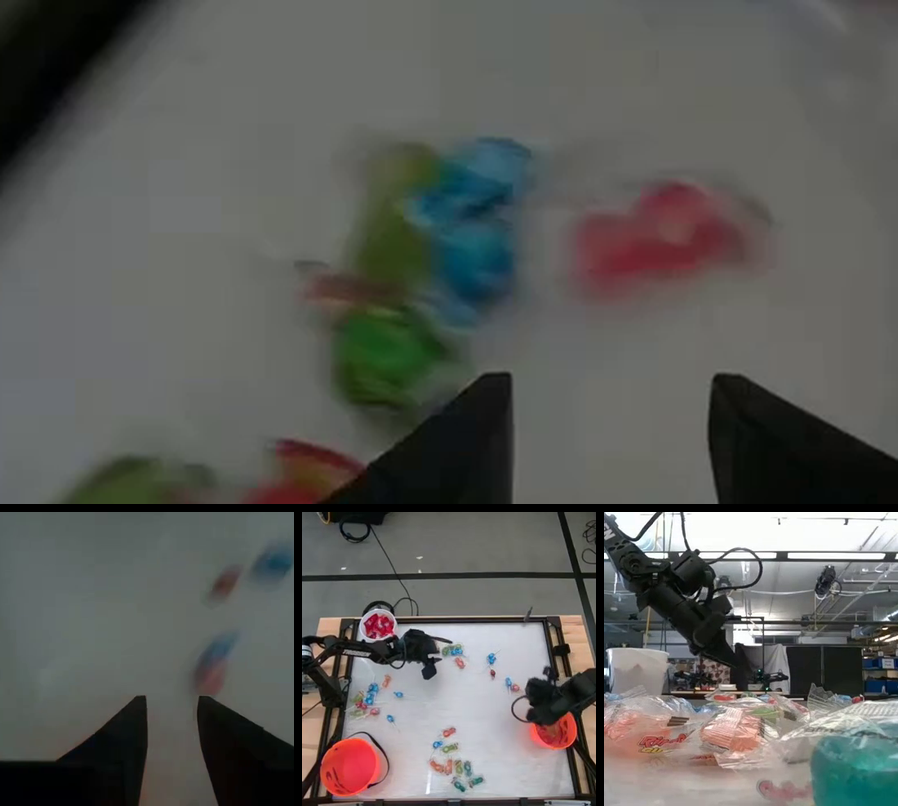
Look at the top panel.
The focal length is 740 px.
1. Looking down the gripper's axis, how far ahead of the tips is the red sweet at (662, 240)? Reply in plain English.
The red sweet at (662, 240) lies ahead of the gripper tips, along the gripper axis, by 98 millimetres.
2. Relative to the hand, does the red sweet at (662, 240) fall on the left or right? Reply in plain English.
The lateral correction needed for the red sweet at (662, 240) is to the right.
